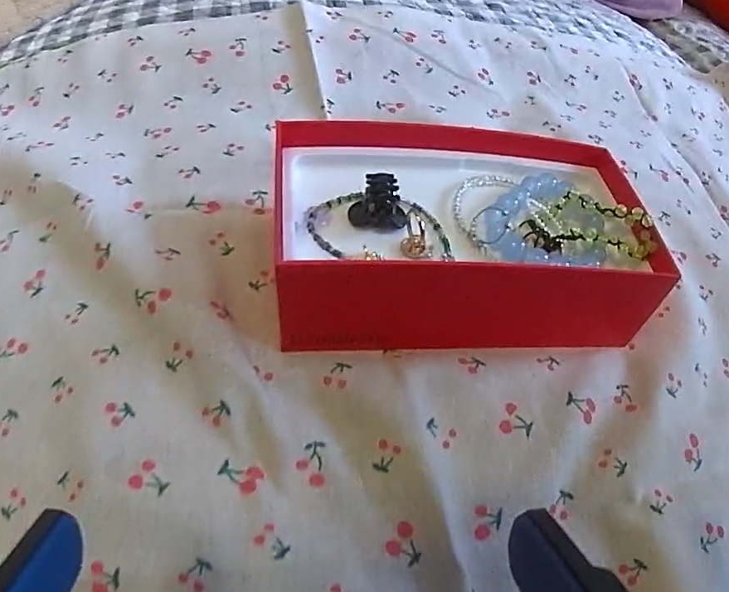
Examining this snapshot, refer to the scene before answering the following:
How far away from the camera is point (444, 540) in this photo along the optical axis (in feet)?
0.557

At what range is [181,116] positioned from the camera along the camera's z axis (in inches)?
12.13

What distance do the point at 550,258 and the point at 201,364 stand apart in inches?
6.03

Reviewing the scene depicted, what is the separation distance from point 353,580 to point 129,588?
7.9cm

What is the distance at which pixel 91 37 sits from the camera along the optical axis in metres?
0.320

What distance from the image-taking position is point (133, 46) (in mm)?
321

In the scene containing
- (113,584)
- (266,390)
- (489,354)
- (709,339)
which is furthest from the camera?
(709,339)

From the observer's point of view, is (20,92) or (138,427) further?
(20,92)

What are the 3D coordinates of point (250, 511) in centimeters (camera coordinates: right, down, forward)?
(-4.0, 7.6, 16.7)

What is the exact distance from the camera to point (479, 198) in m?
0.237

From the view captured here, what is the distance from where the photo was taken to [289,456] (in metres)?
0.183

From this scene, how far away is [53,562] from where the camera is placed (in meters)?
0.079

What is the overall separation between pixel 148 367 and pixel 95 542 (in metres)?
0.075

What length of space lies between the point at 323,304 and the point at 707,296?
24.2 cm

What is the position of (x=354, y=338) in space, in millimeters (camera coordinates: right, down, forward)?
(-4, 18, 211)

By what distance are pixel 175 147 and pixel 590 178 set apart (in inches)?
9.36

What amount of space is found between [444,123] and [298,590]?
0.285m

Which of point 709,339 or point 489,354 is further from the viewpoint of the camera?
point 709,339

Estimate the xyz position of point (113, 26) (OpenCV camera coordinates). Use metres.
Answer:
(-0.197, -0.236, 0.349)

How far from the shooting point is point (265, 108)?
0.320 meters

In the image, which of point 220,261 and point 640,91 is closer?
point 220,261

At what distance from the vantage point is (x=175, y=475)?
170mm

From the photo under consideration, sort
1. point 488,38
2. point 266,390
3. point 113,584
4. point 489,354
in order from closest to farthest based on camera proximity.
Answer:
point 113,584
point 266,390
point 489,354
point 488,38
